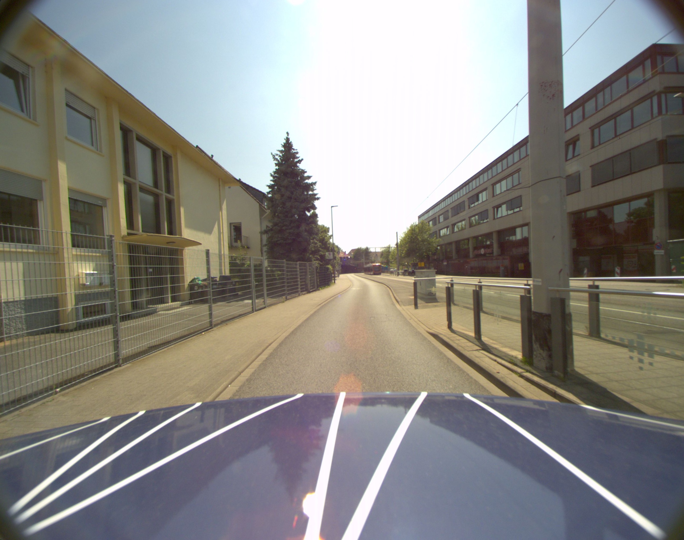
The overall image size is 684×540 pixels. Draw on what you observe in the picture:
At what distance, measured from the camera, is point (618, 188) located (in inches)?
792

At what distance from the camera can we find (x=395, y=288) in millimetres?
21536

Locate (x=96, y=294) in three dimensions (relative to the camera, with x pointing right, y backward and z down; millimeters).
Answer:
(-7324, -7117, 656)

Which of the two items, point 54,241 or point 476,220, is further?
point 476,220

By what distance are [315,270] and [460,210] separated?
136 ft

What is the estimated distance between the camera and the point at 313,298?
556 inches

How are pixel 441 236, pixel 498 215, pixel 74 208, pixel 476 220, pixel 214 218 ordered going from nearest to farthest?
pixel 74 208
pixel 214 218
pixel 498 215
pixel 476 220
pixel 441 236

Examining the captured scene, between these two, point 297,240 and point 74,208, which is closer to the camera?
point 74,208

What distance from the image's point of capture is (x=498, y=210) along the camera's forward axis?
124 ft

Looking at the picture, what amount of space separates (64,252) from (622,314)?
1576 centimetres

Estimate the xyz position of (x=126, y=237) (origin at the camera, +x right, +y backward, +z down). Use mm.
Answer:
(-7414, -8189, -1179)

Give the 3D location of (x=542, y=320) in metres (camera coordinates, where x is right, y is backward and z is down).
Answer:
(2.41, -2.90, 0.58)

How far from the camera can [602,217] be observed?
895 inches

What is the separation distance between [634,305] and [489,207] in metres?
34.9

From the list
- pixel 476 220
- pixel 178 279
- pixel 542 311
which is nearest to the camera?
pixel 542 311

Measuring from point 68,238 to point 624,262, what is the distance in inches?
1635

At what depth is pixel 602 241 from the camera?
74.7 ft

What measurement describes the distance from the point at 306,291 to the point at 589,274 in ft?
99.9

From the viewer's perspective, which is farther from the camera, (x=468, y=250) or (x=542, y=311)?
(x=468, y=250)

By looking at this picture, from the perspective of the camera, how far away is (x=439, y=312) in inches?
353

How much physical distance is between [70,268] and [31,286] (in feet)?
2.97

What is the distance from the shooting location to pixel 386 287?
78.2 feet

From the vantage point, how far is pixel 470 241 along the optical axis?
149ft
